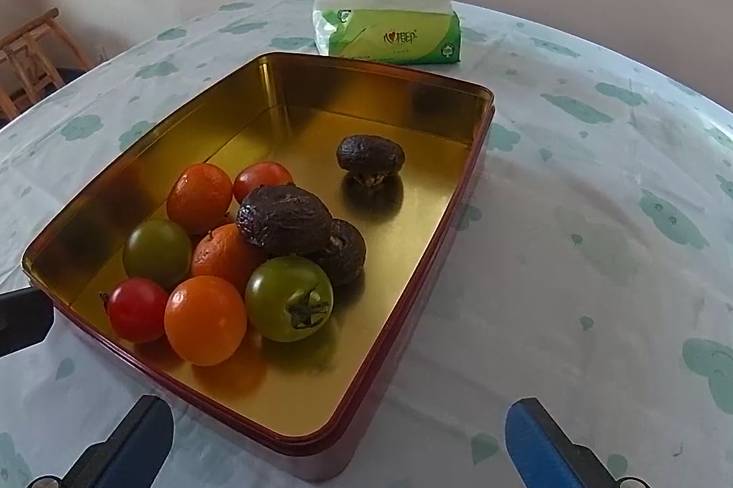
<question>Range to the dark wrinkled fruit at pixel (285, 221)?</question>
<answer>About 7 inches</answer>
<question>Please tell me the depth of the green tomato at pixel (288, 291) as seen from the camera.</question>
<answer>About 6 inches</answer>
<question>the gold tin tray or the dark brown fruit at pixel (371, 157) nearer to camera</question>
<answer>The gold tin tray</answer>
